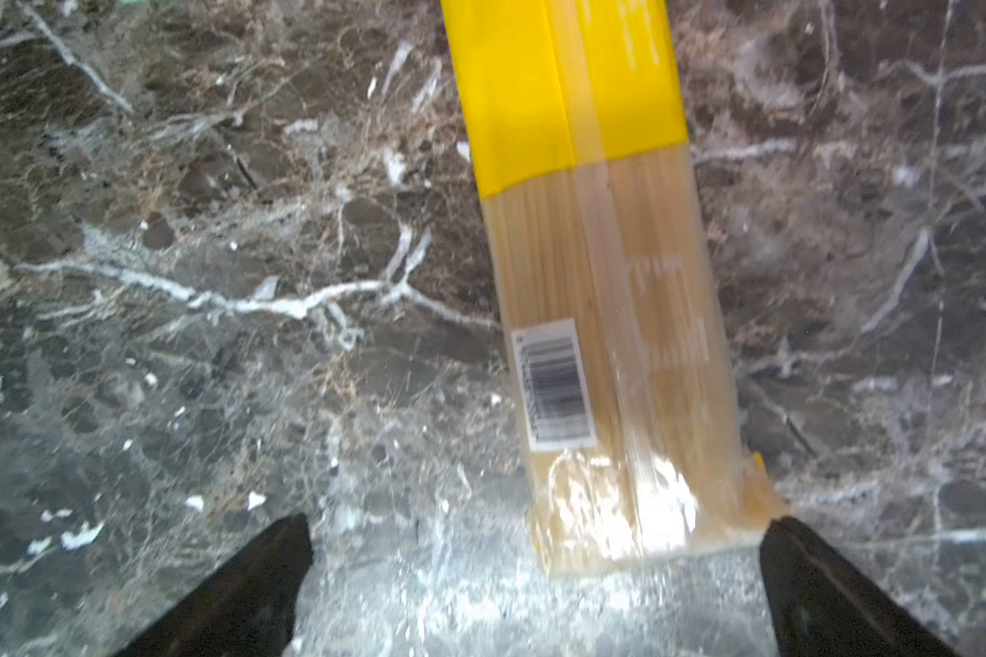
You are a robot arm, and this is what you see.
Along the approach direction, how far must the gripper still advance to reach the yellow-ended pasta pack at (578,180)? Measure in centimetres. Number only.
8.9

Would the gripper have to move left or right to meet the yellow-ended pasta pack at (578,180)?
right

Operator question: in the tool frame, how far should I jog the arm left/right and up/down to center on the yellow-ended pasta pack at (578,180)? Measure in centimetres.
1.7 right; 4.7 up

